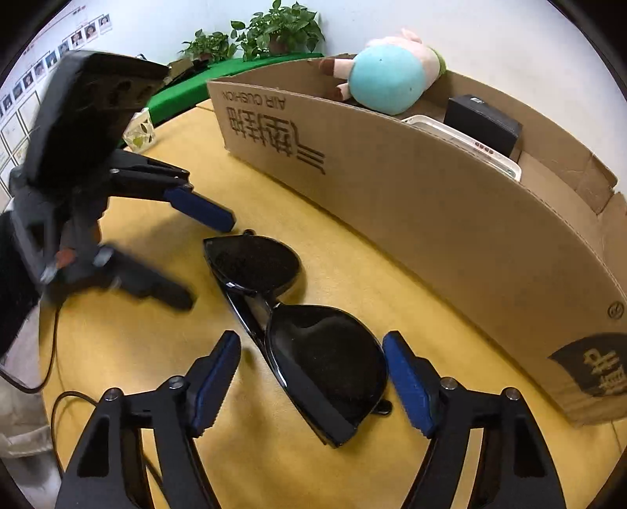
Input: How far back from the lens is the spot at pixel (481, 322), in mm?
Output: 110
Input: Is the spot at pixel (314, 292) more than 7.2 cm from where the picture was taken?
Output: Yes
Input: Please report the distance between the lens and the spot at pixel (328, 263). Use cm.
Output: 15.1
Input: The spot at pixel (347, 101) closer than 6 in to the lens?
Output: No
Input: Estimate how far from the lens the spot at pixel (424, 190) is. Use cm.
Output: 9.5
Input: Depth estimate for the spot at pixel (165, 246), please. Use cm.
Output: 17.6
